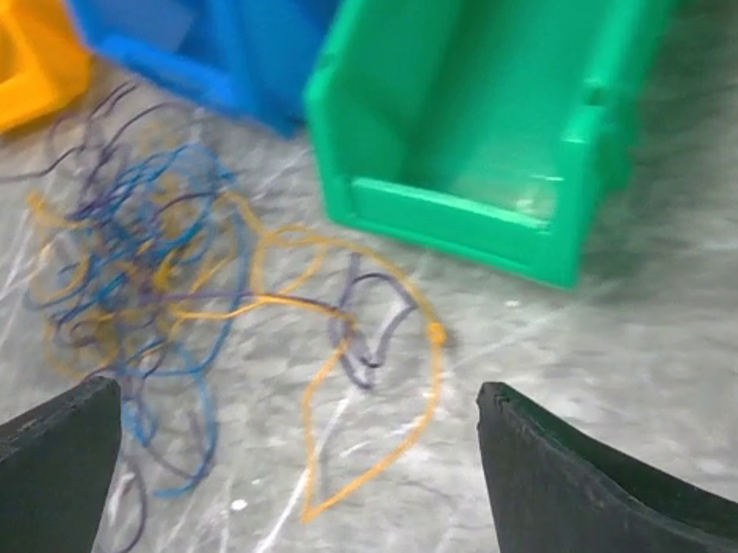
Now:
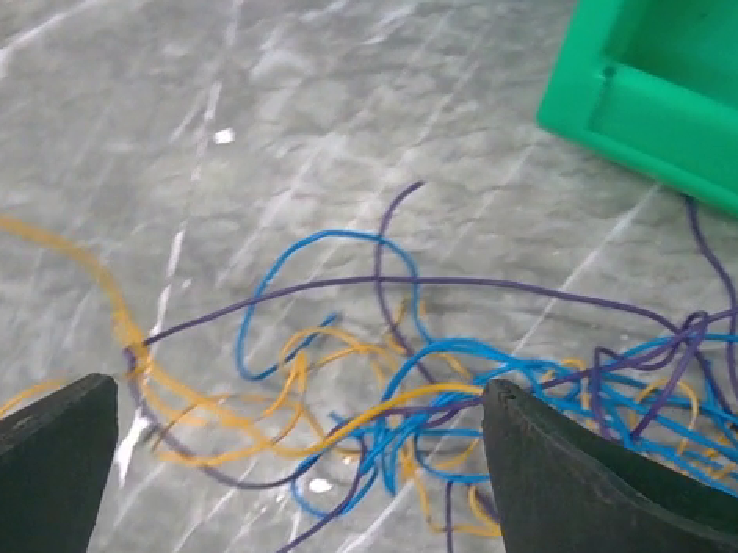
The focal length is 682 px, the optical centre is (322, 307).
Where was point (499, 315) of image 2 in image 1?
[343, 357]
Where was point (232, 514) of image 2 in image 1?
[182, 538]
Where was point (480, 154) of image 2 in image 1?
[323, 253]
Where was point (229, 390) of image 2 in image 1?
[180, 443]
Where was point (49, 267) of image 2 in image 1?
[72, 377]
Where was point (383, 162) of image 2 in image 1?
[267, 270]
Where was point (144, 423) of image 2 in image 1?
[127, 478]
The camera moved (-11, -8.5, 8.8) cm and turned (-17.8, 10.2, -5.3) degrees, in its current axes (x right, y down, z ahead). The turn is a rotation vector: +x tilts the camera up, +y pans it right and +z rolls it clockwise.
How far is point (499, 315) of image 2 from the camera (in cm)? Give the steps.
Match in image 1: (343, 357)
Lens distortion: small
Without the rotation = (343, 357) rotated by (17.8, -10.2, 5.3) degrees = (224, 137)
Disparity in x = 224 − 499 = -275 px
Pixels from centre = 224 − 322 = -98 px
Depth = (focal length × move right − pixels from centre × move ahead) / disparity = (682 × (-11) − (-98) × 8.8) / (-275) = (-7502 − (-862.4)) / (-275) = -6639.6 / (-275) = 24.1 cm
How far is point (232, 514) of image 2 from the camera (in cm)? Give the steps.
Match in image 1: (182, 538)
Lens distortion: small
Without the rotation = (182, 538) rotated by (17.8, -10.2, 5.3) degrees = (48, 305)
Disparity in y = 305 − 514 = -209 px
Pixels from centre = 305 − 307 = -2 px
Depth = (focal length × move down − pixels from centre × move ahead) / disparity = (682 × (-8.5) − (-2) × 8.8) / (-209) = (-5797 − (-17.6)) / (-209) = -5779.4 / (-209) = 27.7 cm
